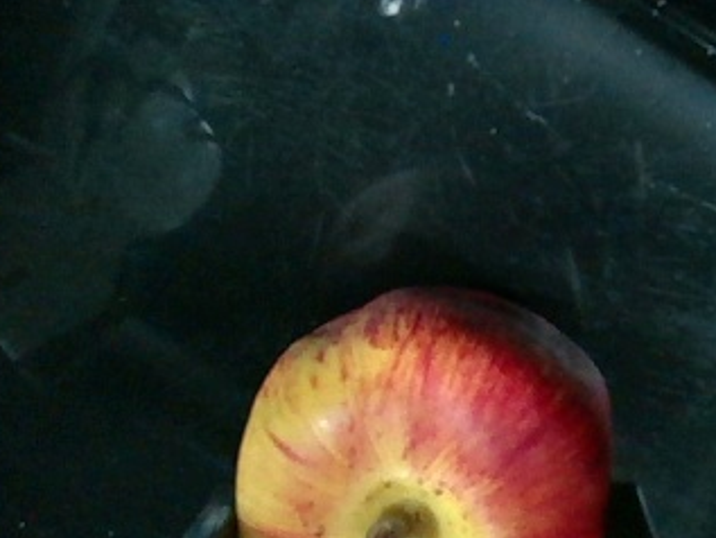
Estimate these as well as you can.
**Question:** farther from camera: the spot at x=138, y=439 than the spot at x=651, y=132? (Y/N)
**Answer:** Y.

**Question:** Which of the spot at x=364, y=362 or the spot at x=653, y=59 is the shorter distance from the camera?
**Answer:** The spot at x=364, y=362.

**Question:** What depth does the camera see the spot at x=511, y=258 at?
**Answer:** 18.6 centimeters.

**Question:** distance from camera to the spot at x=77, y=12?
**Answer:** 18.1 centimeters.

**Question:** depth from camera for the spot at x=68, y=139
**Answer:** 19.1 centimeters.

